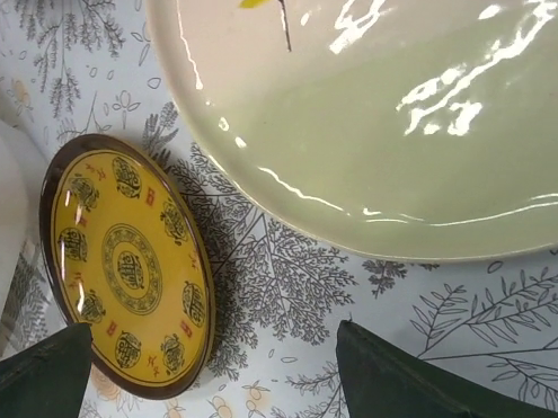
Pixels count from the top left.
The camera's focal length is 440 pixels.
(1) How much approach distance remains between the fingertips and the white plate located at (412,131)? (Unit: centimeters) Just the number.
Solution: 3.8
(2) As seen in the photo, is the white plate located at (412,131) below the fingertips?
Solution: no
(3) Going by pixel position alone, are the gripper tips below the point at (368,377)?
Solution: no
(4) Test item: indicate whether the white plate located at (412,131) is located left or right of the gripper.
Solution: right
